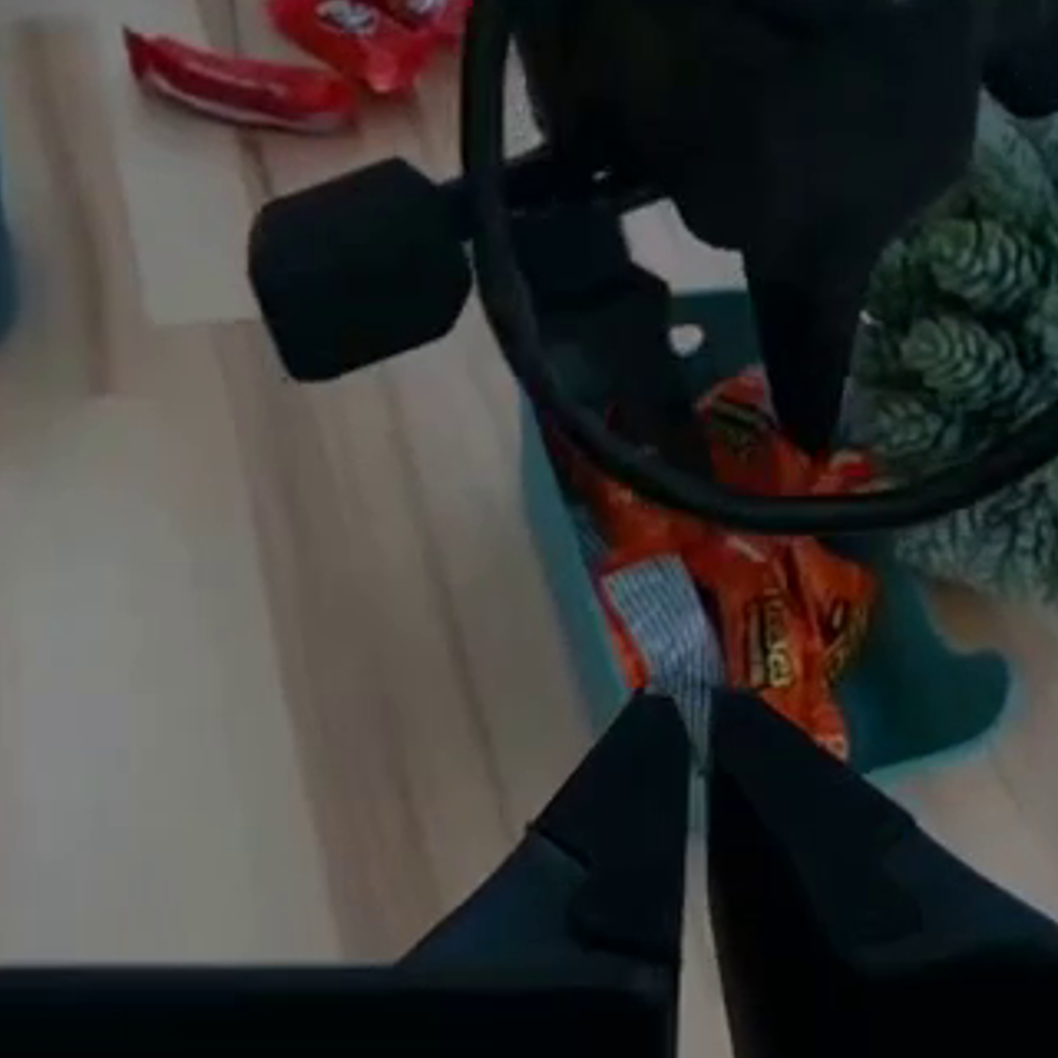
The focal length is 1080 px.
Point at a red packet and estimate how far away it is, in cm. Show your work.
Location: (246, 90)
Endpoints: (130, 65), (356, 112)
Size in pixels = sqrt((356 - 130)^2 + (112 - 65)^2) = 231 px
Physical size ≈ 8.8 cm
Depth = focal length * physical size / size in pixels = 1080 * 8.8 / 231 = 41.1 cm
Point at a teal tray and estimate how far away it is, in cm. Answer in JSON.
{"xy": [924, 692], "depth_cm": 30.0}
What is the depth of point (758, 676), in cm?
27.7
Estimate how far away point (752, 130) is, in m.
0.159
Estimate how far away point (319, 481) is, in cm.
33.8
